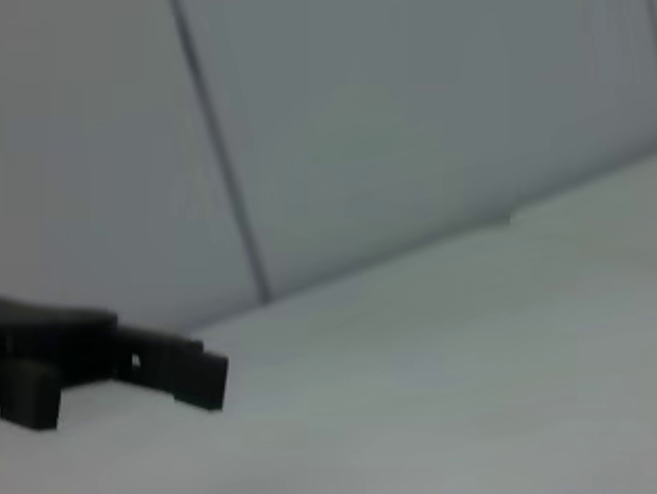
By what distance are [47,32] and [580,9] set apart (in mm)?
411

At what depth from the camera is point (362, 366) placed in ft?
2.559

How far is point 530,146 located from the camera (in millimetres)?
996

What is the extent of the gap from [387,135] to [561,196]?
15.9 centimetres

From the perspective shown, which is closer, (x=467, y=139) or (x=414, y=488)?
(x=414, y=488)

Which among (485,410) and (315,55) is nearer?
(485,410)

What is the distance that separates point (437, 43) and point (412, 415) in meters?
0.351

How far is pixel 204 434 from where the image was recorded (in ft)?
2.437

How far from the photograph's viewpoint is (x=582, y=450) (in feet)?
1.996

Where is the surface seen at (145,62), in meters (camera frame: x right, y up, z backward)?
(-0.125, 0.127, -0.866)

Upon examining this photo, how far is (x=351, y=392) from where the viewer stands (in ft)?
2.446

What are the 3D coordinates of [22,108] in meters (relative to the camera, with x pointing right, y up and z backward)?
(-0.204, 0.092, -0.843)

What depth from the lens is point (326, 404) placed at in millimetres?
738

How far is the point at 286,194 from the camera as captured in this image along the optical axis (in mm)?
929

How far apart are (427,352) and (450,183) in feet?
0.769

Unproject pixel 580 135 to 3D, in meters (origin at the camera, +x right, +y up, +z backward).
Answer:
(0.201, 0.089, -1.011)

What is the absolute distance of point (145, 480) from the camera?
704mm

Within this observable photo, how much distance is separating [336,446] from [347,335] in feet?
0.535

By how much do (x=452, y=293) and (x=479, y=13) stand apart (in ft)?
0.746

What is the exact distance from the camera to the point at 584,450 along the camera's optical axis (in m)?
0.608
